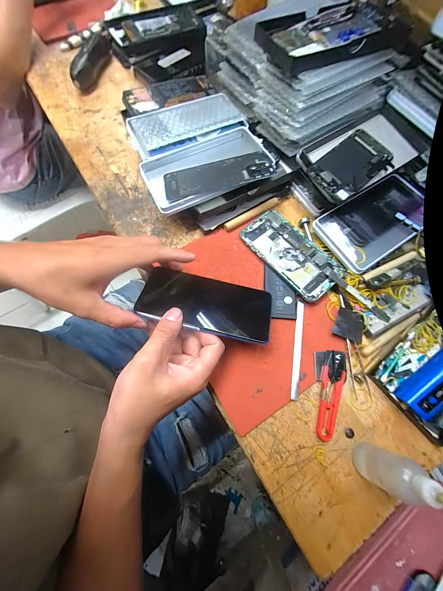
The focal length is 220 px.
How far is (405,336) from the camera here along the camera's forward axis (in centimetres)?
29.7

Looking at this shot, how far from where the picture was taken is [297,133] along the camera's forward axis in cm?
31.4

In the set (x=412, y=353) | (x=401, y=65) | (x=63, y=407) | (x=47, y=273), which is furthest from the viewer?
(x=401, y=65)

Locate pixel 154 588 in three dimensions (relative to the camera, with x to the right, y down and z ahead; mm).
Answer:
(-159, 701, 535)

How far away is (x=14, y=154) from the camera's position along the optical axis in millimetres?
559

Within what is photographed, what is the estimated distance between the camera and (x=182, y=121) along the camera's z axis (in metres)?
0.362

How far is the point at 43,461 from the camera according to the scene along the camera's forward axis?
22.8 cm

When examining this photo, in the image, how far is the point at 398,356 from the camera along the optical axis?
296mm

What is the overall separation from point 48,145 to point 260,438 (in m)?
0.828

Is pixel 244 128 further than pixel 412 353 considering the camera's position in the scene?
Yes

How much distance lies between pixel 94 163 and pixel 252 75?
0.286 meters

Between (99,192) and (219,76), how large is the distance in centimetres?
28.2

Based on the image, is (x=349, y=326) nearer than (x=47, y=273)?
No

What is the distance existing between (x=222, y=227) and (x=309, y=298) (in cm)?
16.6

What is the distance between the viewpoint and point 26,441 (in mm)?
228

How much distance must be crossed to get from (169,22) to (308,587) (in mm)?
972

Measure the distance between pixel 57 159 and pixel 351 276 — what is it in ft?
2.581

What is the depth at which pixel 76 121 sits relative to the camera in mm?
409

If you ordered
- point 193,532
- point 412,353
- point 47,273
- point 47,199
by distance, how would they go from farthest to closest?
point 47,199 → point 193,532 → point 412,353 → point 47,273

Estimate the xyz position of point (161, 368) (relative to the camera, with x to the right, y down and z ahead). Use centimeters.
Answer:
(-5.7, 6.9, 21.3)

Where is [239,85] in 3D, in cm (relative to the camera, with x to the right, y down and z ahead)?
(2.9, -33.2, 35.4)

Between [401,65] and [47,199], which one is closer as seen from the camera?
[401,65]

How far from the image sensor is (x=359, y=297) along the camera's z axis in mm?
307
